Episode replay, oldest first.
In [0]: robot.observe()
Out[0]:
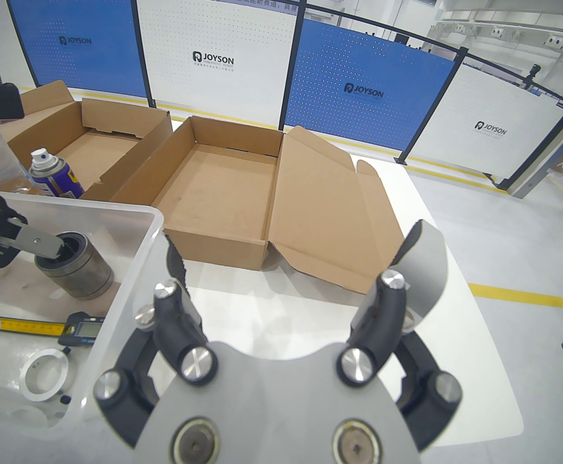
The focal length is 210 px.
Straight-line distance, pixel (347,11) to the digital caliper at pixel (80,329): 2.83 m.
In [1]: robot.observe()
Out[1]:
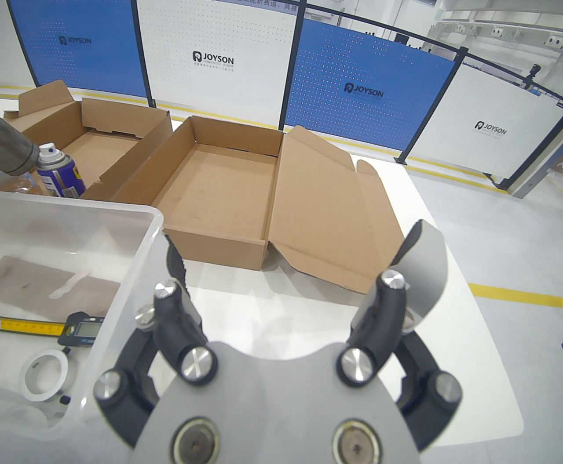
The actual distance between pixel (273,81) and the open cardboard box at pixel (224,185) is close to 2.10 m.
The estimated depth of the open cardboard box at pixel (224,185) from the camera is 0.42 m.
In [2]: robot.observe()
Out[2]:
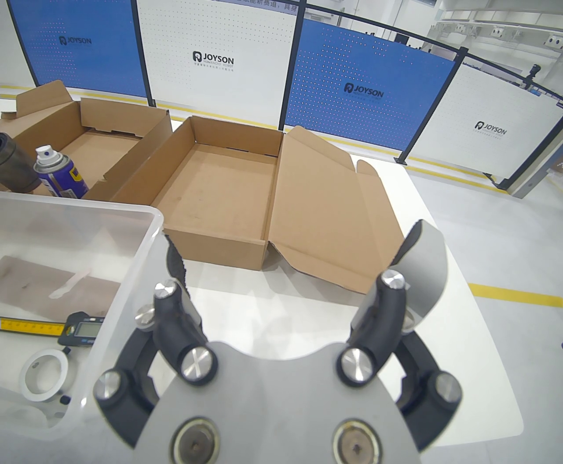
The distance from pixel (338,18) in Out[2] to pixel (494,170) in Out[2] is 2.42 m.
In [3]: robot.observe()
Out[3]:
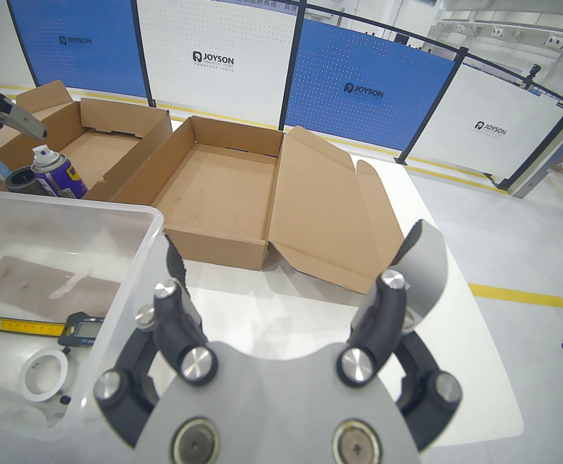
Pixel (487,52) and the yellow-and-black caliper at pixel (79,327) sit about 3.69 m from each other.
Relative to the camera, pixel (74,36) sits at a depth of 1.84 m.
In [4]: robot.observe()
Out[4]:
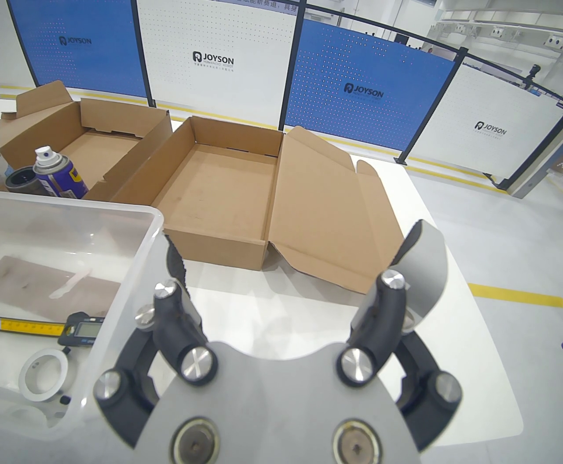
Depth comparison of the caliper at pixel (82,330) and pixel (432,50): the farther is pixel (432,50).
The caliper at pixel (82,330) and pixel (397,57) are 2.55 m apart.
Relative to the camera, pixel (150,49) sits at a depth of 1.93 m.
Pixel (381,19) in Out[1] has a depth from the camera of 2.01 m.
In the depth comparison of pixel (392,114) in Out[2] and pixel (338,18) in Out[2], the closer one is pixel (338,18) in Out[2].
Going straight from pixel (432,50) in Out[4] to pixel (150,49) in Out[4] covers 2.66 m.
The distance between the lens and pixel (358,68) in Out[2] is 1.88 m.
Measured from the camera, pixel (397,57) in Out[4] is 1.77 m away.
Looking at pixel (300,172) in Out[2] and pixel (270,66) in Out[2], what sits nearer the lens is pixel (300,172) in Out[2].
